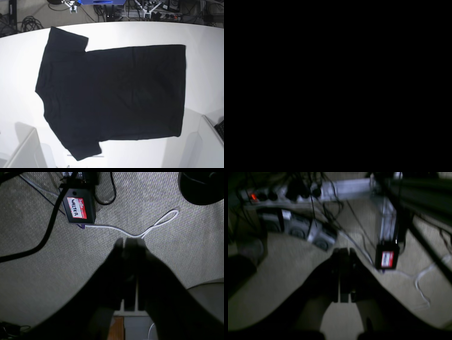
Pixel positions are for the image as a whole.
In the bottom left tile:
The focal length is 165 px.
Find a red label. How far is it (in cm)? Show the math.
Location: (78, 208)
Opposite edges: (74, 197), (79, 218)
Size in pixels = sqrt((79 - 74)^2 + (218 - 197)^2) = 22 px
Physical size: about 7.0 cm
Depth = focal length * physical size / size in pixels = 165 * 7.0 / 22 = 52.5 cm
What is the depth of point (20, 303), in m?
1.209
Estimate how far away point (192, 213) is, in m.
0.666
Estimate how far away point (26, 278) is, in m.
0.961
